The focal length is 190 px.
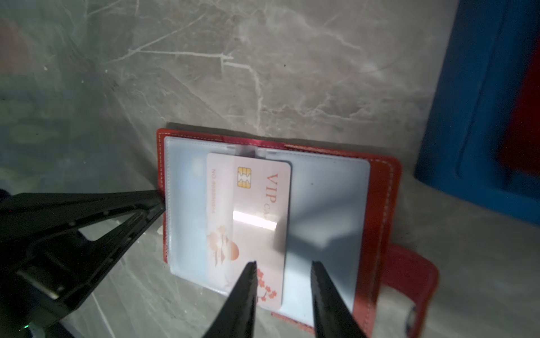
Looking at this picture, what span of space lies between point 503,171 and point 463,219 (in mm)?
27

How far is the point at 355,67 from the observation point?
92 millimetres

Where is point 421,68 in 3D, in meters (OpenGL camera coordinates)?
(0.061, 0.039, -0.083)

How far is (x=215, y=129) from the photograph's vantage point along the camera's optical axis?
0.419 ft

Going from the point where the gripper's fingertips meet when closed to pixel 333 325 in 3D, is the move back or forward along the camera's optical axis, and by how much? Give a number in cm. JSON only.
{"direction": "back", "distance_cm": 3.5}

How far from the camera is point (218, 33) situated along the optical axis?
0.118 m

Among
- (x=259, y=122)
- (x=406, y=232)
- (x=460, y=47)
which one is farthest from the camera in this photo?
(x=259, y=122)

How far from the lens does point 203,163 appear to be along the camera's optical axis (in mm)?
127

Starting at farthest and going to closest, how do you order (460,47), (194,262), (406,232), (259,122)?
1. (194,262)
2. (259,122)
3. (406,232)
4. (460,47)

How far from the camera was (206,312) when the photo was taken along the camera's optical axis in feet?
0.507

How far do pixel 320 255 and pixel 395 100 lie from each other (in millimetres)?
83

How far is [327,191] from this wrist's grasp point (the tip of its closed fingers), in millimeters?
44

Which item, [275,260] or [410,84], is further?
[275,260]

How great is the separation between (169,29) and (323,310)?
179 mm

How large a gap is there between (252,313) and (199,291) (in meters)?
0.089

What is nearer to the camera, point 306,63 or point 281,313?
point 306,63

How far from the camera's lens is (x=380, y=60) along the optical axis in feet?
0.290

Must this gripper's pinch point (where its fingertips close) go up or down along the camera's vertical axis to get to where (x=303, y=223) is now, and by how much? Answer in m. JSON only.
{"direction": "up", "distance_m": 0.019}

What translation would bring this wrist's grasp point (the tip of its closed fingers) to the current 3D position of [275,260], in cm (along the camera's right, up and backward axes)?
(-0.3, -0.5, -2.1)

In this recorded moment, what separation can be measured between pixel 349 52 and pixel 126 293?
0.929 ft

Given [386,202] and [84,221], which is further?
[84,221]

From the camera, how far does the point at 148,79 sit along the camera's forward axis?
146 mm

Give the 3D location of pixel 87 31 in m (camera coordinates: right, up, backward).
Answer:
(-0.172, 0.108, -0.166)

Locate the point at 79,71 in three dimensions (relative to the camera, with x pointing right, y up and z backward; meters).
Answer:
(-0.192, 0.081, -0.178)

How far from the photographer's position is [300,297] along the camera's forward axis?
11.5 cm

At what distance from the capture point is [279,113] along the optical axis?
11.0 centimetres

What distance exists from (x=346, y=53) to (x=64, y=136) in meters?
0.290
